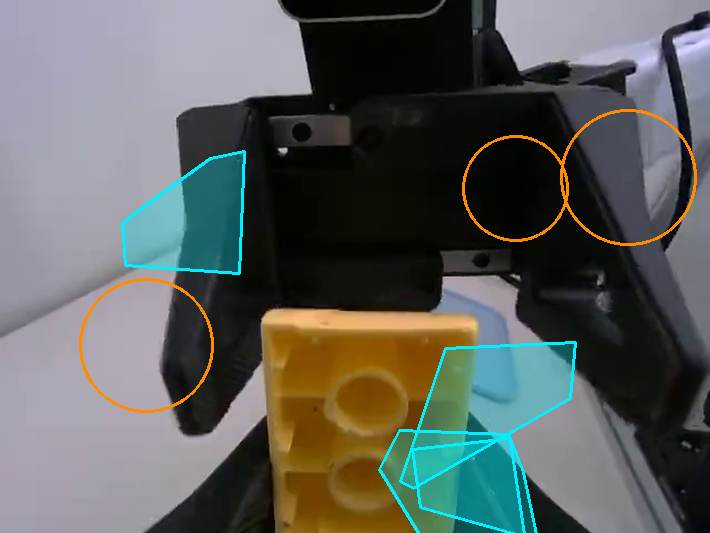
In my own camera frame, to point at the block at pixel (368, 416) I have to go up.
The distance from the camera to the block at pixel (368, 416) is 3 inches.
